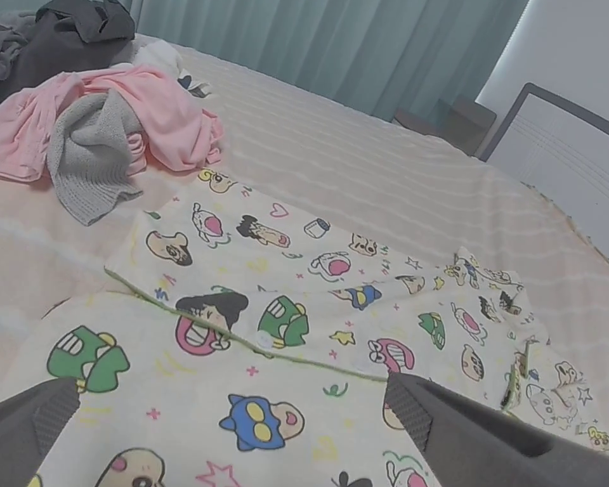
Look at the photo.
camera depth of the surface at (22, 39) (metres): 0.282
deeper of the surface at (217, 427) and the surface at (485, 183): surface at (485, 183)
deeper of the surface at (510, 217) and the surface at (42, 306): surface at (510, 217)
the surface at (458, 52) to the surface at (22, 39) dist (metres): 1.786
d(the surface at (42, 306), the surface at (114, 365)) (metres): 0.074
lens-to-surface at (114, 365) distance (metres): 0.175
